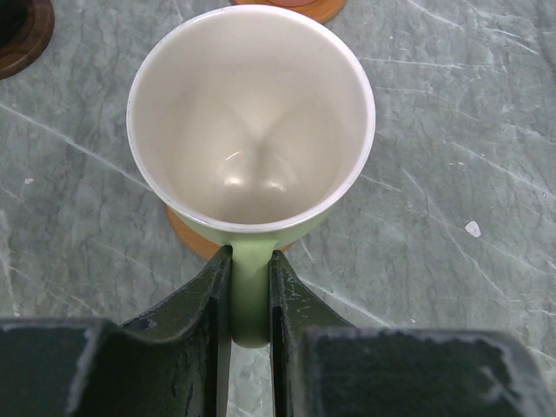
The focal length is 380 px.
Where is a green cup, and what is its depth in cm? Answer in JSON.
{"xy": [250, 104], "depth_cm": 16.6}
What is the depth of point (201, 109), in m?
0.158
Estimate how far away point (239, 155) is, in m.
0.186
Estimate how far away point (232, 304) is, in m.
0.130
